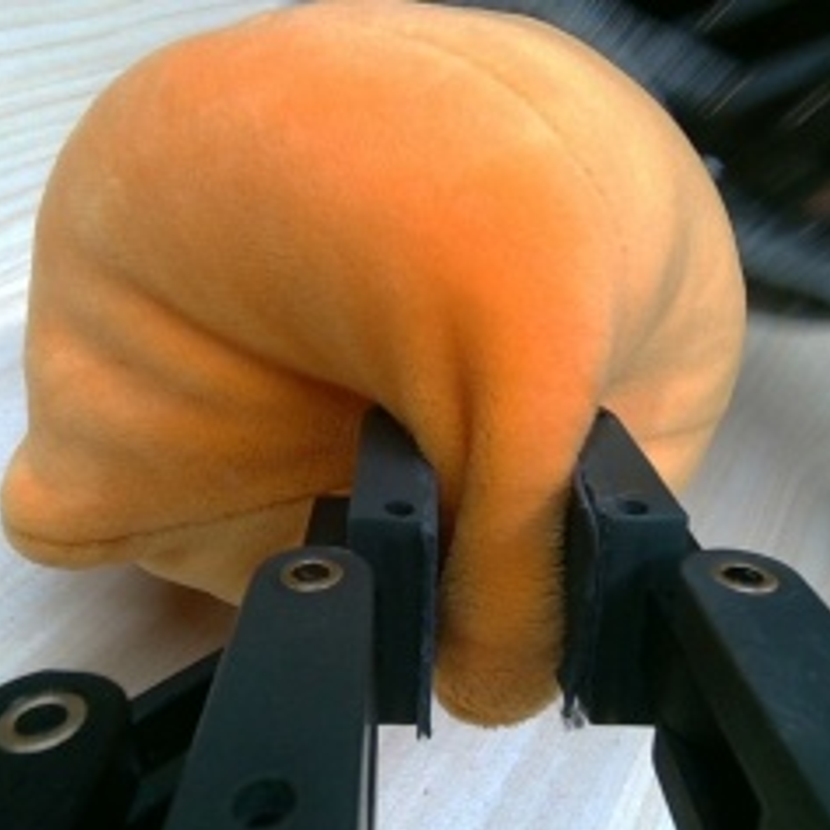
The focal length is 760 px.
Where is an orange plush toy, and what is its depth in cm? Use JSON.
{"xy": [379, 211], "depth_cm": 7.7}
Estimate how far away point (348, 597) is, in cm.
6.8
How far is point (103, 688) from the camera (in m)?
0.061
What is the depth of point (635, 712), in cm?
8.2
